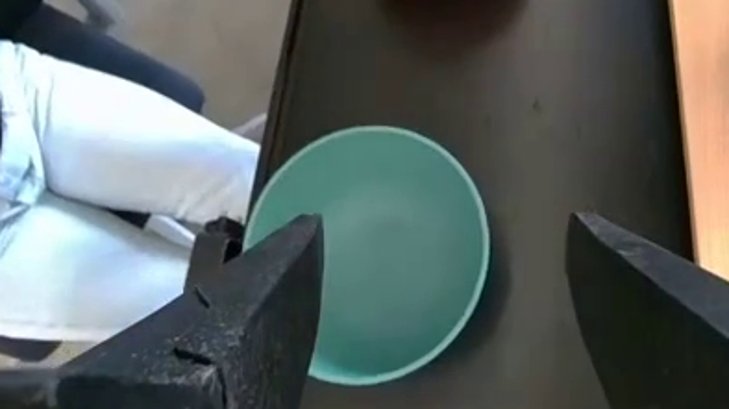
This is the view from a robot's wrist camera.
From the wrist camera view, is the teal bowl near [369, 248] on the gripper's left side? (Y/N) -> Y
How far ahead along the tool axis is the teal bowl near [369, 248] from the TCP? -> roughly 25.9 centimeters
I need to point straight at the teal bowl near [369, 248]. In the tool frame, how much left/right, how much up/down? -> left 3.3 centimeters, then down 14.9 centimeters
